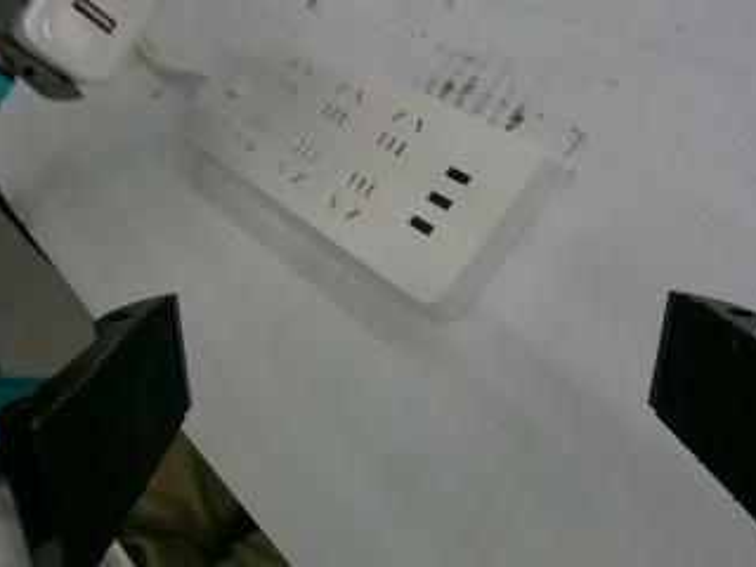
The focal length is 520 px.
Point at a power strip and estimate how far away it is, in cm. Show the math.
Pixel: (372, 178)
Opposite edges: (314, 230), (410, 90)
Size in the image = sqrt((410 - 314)^2 + (230 - 90)^2) = 170 px
Actual size: about 8.6 cm
Depth = focal length * actual size / size in the image = 520 * 8.6 / 170 = 26.3 cm
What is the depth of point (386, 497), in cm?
22.7
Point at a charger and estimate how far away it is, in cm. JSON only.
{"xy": [86, 27], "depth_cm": 15.7}
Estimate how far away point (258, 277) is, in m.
0.294
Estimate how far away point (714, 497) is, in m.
0.181
